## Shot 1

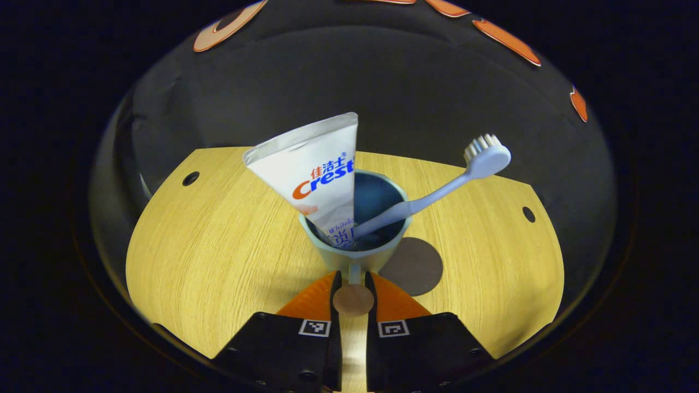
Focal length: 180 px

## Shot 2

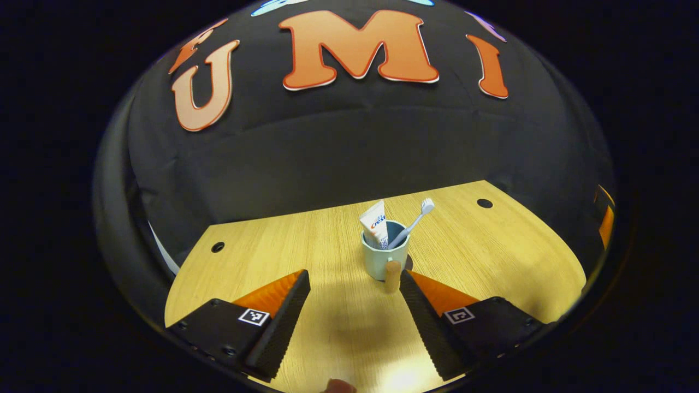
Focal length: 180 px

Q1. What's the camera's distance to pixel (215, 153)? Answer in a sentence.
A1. The picture puts pixel (215, 153) at a depth of 351 millimeters.

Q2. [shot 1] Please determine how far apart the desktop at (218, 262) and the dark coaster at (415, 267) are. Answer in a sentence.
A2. A string stretched from the desktop at (218, 262) to the dark coaster at (415, 267) would measure 276 millimeters.

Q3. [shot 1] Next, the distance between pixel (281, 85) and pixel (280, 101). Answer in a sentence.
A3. The vector from pixel (281, 85) to pixel (280, 101) has a length of 38 millimeters.

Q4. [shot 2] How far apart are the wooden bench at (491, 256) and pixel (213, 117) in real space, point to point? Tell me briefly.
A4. Straight-line distance, the wooden bench at (491, 256) to pixel (213, 117): 753 millimeters.

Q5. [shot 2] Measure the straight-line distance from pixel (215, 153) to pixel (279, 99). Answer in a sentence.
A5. Between pixel (215, 153) and pixel (279, 99), the distance is 241 millimeters.

